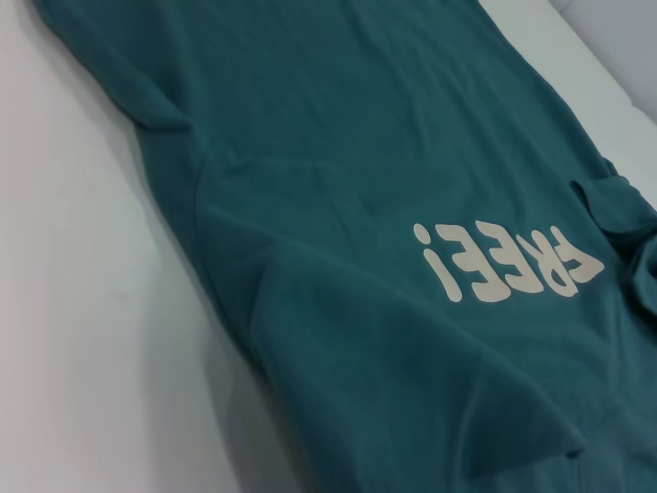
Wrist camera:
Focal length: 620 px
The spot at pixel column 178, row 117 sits 10.7 in from the camera.
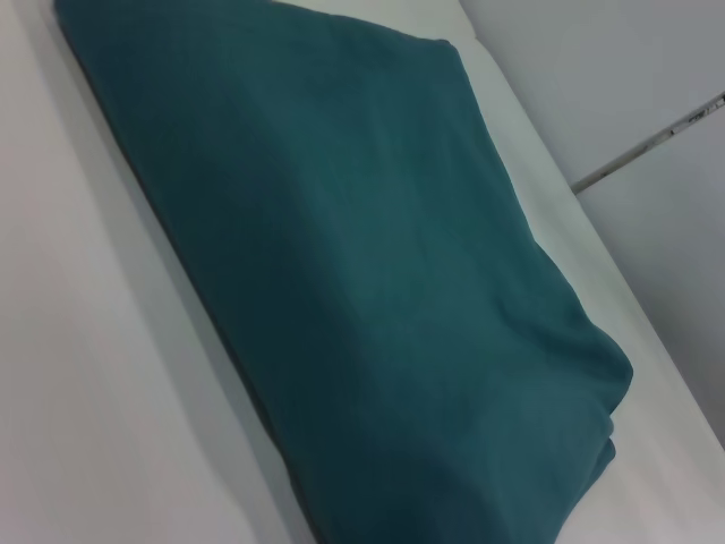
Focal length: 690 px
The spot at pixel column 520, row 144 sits 25.5 in from the camera.
